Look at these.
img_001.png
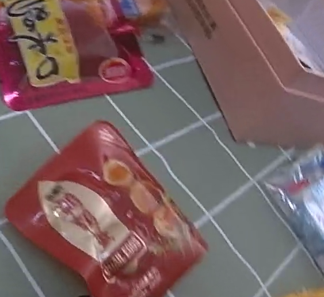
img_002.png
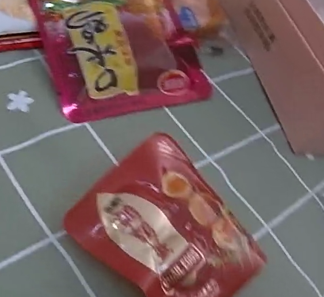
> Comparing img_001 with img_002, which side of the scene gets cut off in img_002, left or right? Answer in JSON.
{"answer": "right"}
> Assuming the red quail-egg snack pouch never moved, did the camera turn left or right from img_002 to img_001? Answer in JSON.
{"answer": "right"}
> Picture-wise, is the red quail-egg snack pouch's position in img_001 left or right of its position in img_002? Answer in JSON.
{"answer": "left"}
